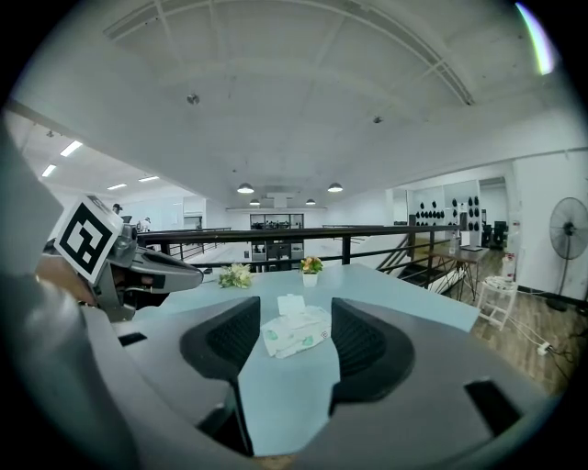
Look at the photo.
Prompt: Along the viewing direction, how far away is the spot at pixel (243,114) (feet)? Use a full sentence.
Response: The depth at the spot at pixel (243,114) is 7.3 feet.

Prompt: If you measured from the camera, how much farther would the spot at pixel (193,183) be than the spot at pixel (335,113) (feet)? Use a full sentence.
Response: The camera's distance to the spot at pixel (193,183) is greater than its distance to the spot at pixel (335,113) by 3.5 feet.

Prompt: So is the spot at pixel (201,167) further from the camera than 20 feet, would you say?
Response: no

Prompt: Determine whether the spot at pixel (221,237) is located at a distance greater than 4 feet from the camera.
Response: no

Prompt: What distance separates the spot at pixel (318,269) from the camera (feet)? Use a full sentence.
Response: The spot at pixel (318,269) is at a depth of 2.0 feet.

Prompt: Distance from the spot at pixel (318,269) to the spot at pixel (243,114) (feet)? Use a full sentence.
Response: The spot at pixel (243,114) and the spot at pixel (318,269) sit about 10.7 feet from each other.

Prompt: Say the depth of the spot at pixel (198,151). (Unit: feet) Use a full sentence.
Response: The distance from the camera to the spot at pixel (198,151) is 9.9 feet.

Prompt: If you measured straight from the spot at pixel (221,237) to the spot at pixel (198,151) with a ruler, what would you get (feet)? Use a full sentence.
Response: The direct distance between the spot at pixel (221,237) and the spot at pixel (198,151) works out to 12.3 feet.

